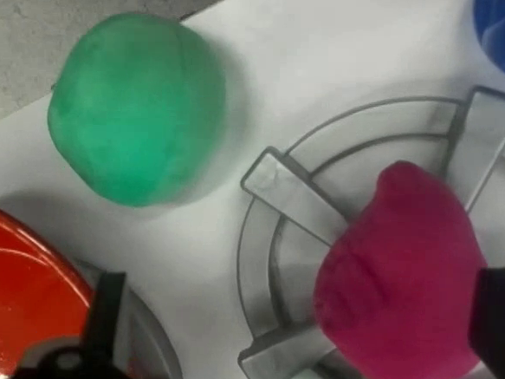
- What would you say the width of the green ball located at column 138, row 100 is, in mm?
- Close to 58 mm.
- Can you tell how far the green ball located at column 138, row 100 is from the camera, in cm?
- 20.5 cm.
